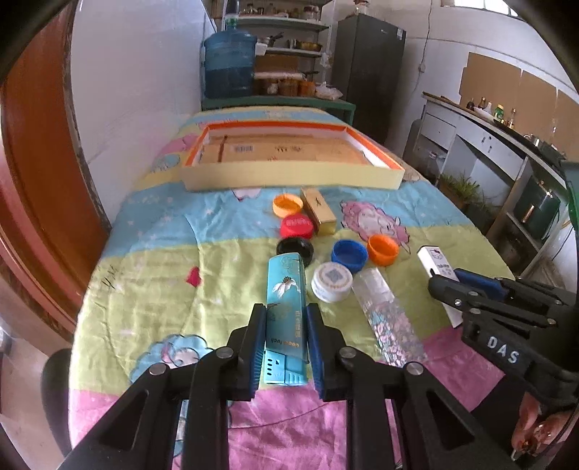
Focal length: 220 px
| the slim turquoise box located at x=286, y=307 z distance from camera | 11.7 centimetres |
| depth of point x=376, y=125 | 193.4 centimetres |
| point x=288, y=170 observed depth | 25.0 centimetres |
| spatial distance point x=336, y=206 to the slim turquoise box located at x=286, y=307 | 16.0 centimetres |
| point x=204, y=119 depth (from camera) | 55.2 centimetres |
